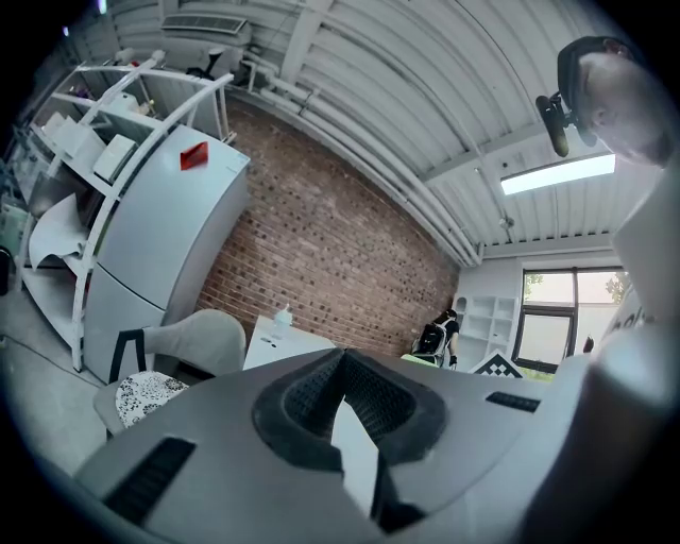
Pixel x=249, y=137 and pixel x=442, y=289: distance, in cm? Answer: approximately 330.6 cm
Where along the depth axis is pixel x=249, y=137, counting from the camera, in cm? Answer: approximately 115.9 cm
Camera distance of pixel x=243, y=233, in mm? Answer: approximately 1187 mm
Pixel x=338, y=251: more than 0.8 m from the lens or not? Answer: yes
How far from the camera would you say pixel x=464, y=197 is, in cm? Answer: approximately 177.8 cm
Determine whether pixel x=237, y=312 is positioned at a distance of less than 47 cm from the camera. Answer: no
